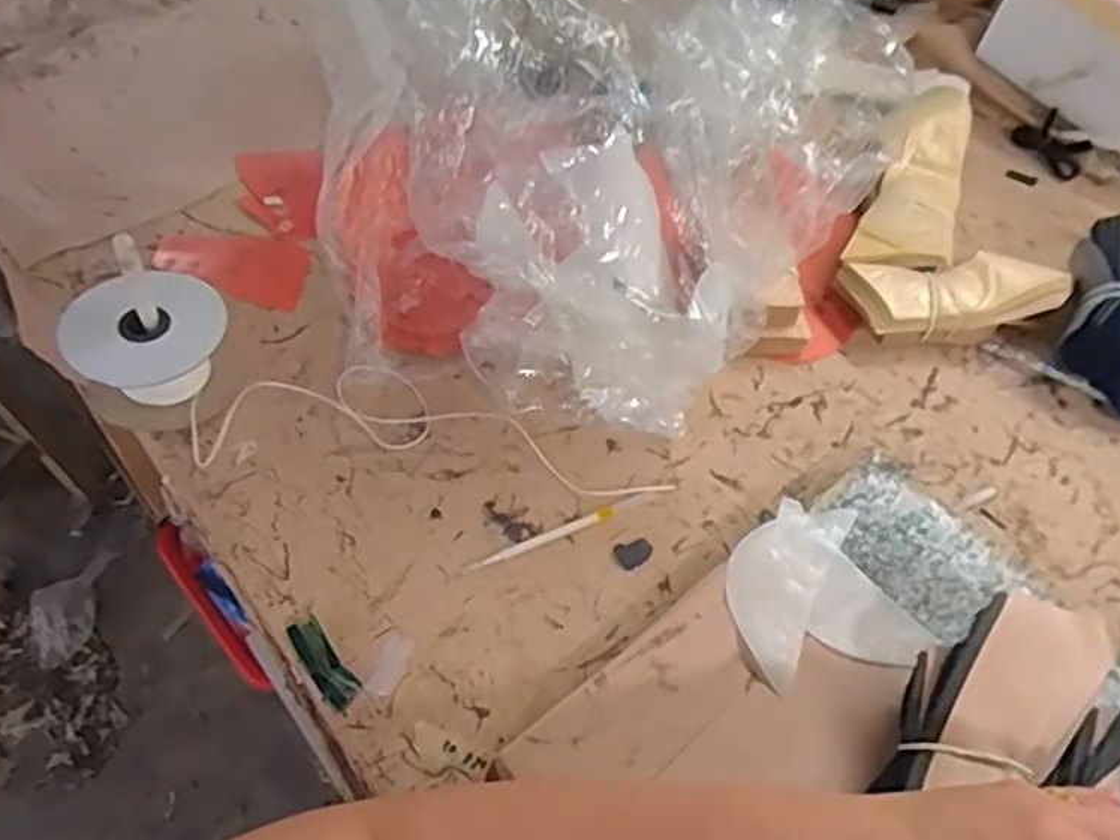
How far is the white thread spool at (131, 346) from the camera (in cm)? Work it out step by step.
Endpoints: (55, 334), (226, 333)
Real size ≈ 10.6 cm
Apparent size = sqrt((226 - 55)^2 + (334 - 333)^2) = 171 px
Focal length ≈ 850 px
Depth = focal length * real size / apparent size = 850 * 10.6 / 171 = 52.7 cm
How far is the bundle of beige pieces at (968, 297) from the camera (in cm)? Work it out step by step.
Endpoints: (840, 294), (1071, 275)
Real size ≈ 16.4 cm
Apparent size = sqrt((1071 - 840)^2 + (294 - 275)^2) = 232 px
Depth = focal length * real size / apparent size = 850 * 16.4 / 232 = 60.1 cm
